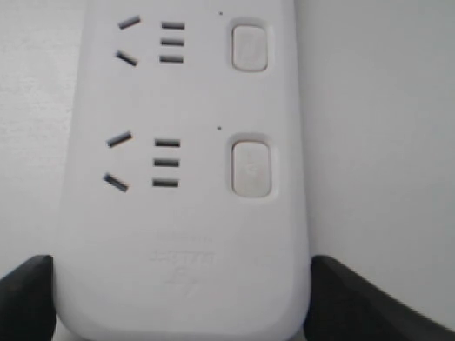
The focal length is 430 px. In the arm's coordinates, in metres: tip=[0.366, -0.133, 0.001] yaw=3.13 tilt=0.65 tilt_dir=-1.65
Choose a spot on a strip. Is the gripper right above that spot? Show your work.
Strip: pixel (182, 217)
Spot straight below the gripper: (185, 303)
Gap right in the picture ≈ -0.001 m
Gap up in the picture ≈ 0.022 m
Picture right, in the arm's axes = (cos(yaw), sin(yaw)) = (cos(3.13), sin(3.13)) = (-1.000, 0.012)
Picture up, in the arm's axes = (-sin(yaw), cos(yaw)) = (-0.012, -1.000)
Move = gap right × picture right + gap up × picture up = -0.001 × (-1.000, 0.012) + 0.022 × (-0.012, -1.000) = (0.001, -0.022) m
Target = tip + move = (0.366, -0.133) + (0.001, -0.022) = (0.367, -0.155) m
Distance to move = √(0.001² + (-0.022)²) = 0.022 m
Lined up (within 0.02 m)? 0.022 ≥ 0.02, so no
